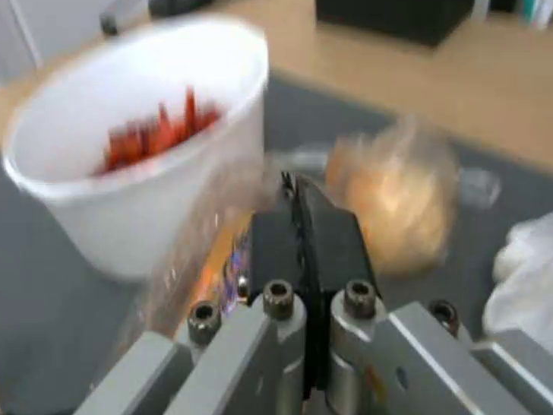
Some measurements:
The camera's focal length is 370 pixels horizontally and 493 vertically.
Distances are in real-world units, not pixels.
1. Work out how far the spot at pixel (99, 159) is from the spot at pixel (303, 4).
Roughly 0.457 m
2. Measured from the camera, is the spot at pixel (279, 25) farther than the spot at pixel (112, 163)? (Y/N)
Y
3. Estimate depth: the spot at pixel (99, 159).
Roughly 0.404 m
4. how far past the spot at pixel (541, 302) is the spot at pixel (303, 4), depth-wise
Roughly 0.476 m
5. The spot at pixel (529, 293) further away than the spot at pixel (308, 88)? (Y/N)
N
